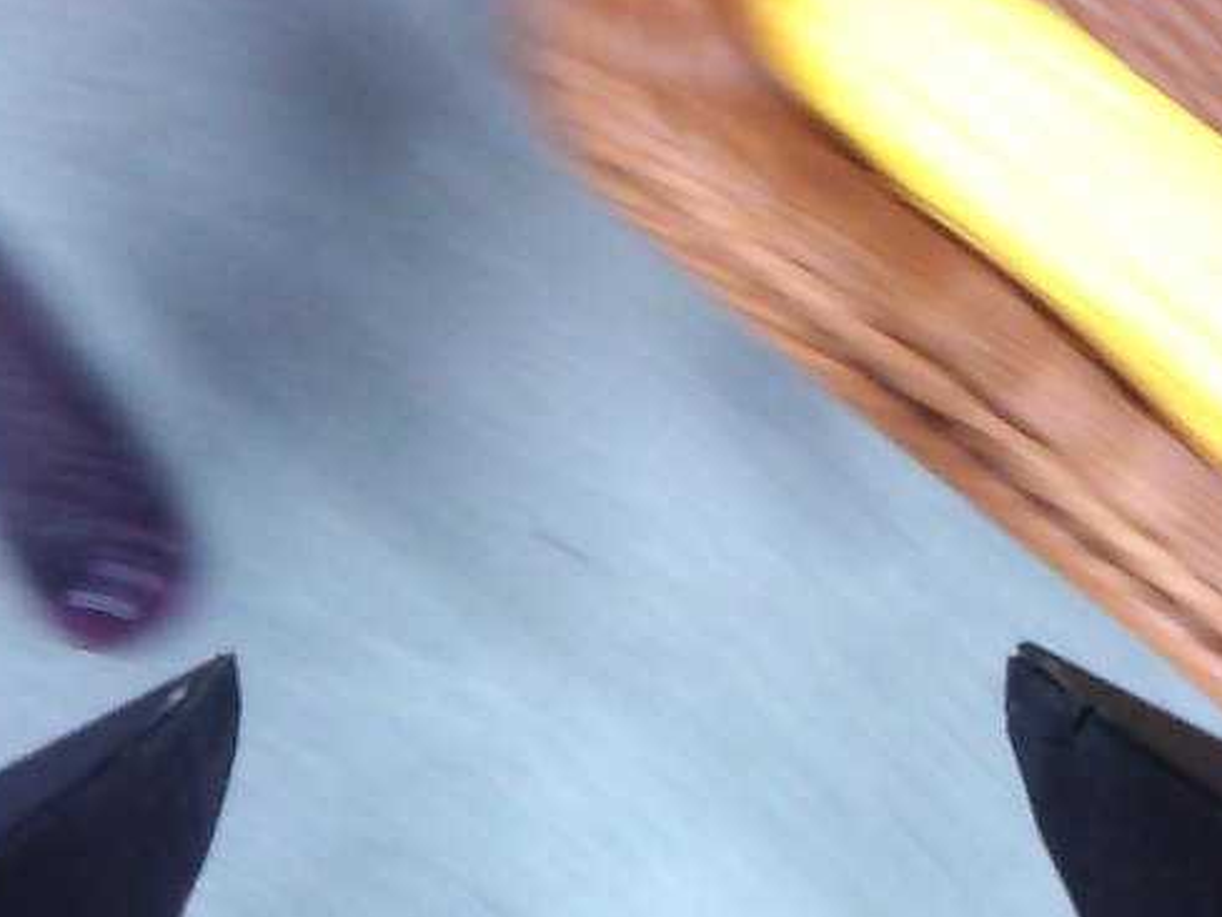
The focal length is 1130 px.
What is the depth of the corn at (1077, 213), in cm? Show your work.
True span: about 4.6 cm
Endpoints: (1024, 287), (1164, 94)
Span in the image = sqrt((1164 - 1024)^2 + (287 - 94)^2) = 238 px
Distance from the camera = focal length * true span / span in the image = 1130 * 4.6 / 238 = 21.8 cm
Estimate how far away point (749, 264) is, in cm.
21.5
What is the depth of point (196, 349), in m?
0.308
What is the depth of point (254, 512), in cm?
30.3
